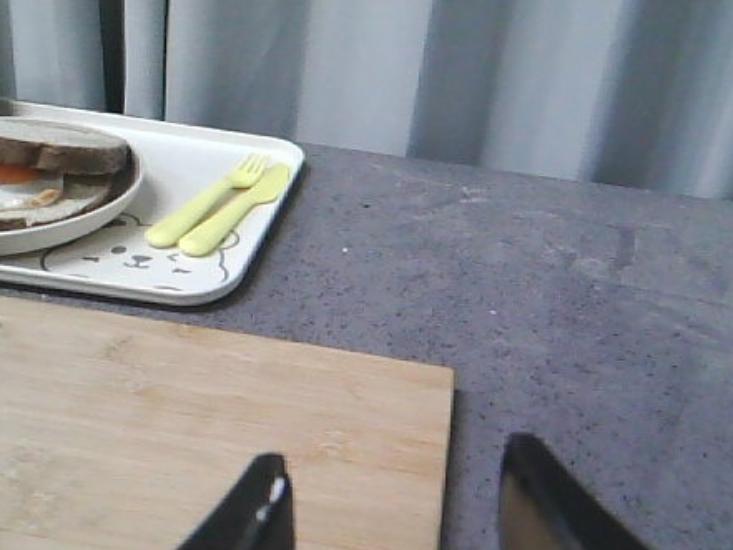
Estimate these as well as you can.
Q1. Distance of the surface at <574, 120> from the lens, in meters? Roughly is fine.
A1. Estimated at 0.72 m.

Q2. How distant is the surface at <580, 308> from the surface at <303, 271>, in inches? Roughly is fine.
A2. Just about 7 in.

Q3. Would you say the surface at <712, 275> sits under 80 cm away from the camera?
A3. Yes.

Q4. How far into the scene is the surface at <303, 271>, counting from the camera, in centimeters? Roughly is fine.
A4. Approximately 54 cm.

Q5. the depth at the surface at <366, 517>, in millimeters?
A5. The surface at <366, 517> sits about 335 mm away.

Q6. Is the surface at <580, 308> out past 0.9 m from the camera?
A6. No.

